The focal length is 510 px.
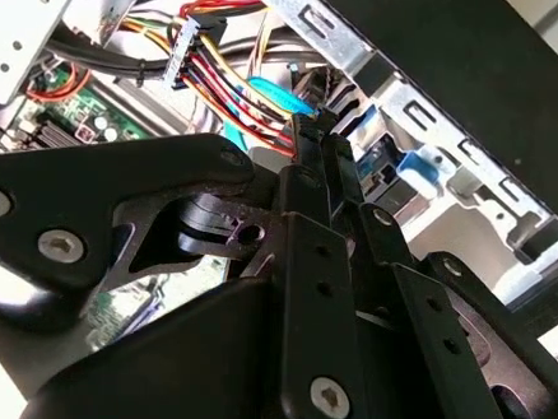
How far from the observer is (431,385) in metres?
0.078

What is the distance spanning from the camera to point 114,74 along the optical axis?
277 millimetres

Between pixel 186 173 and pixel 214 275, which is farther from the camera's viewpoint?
pixel 214 275

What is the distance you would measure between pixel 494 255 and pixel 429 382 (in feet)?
0.560

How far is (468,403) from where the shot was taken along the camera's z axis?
0.249 feet

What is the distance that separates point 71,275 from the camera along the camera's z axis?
6.9 cm

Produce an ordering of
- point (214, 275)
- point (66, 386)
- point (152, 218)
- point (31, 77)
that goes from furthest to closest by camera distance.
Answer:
1. point (214, 275)
2. point (31, 77)
3. point (152, 218)
4. point (66, 386)

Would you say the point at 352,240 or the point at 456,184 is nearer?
the point at 352,240

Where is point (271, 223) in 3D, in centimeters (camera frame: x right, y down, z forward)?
(-0.2, 0.3, 10.9)

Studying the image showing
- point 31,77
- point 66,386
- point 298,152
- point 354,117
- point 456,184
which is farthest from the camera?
point 31,77

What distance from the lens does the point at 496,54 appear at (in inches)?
6.13

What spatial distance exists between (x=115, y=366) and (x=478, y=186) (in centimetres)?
17.4

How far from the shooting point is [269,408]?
2.55 inches

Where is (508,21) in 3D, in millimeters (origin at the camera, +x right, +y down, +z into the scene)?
(70, -58, 151)

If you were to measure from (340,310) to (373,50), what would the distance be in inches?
4.27

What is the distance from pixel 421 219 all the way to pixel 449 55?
75 mm

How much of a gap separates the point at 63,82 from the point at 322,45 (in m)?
0.235

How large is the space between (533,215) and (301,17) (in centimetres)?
11.7

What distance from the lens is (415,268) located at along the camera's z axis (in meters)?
0.124

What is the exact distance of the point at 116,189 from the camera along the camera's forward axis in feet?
0.285

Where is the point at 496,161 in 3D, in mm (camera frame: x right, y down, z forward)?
(75, -17, 174)

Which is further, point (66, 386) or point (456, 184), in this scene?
point (456, 184)

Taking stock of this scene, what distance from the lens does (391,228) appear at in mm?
127
